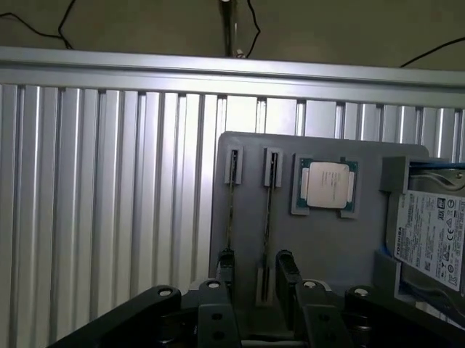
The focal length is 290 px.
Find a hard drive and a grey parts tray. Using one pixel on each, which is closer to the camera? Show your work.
Hard drive: pixel (425, 217), depth: about 21.6 cm
Grey parts tray: pixel (333, 246), depth: about 27.7 cm
Compare the depths: 21.6 < 27.7
Answer: hard drive
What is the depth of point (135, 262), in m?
0.291
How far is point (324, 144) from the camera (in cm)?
27.7
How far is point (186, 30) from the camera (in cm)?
112.6
